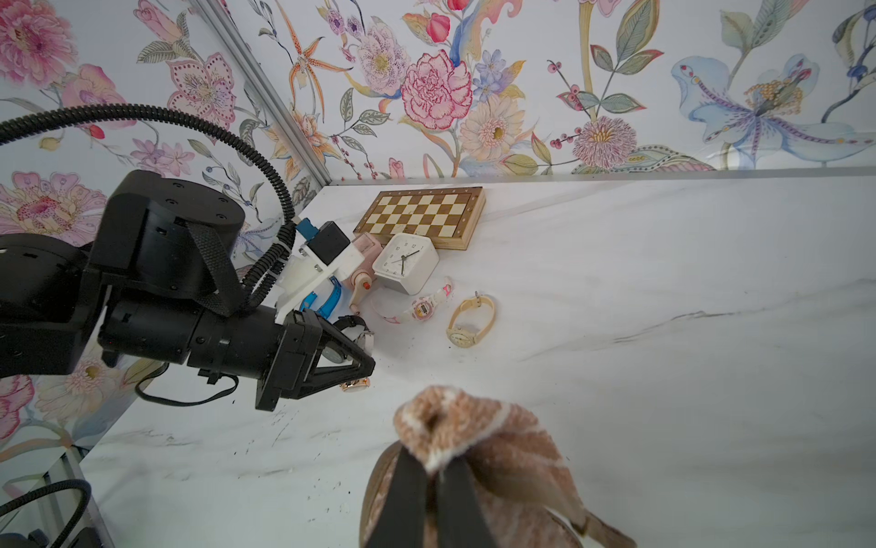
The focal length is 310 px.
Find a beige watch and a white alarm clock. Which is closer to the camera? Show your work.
Beige watch: at (460, 335), depth ≈ 40.0 cm
White alarm clock: at (406, 263), depth ≈ 49.1 cm
Comparison: 40.0 < 49.1
Answer: beige watch
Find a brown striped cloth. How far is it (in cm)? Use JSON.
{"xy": [448, 423], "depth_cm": 7.8}
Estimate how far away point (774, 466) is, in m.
0.239
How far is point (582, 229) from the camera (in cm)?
44.9
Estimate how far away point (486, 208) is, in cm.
55.8
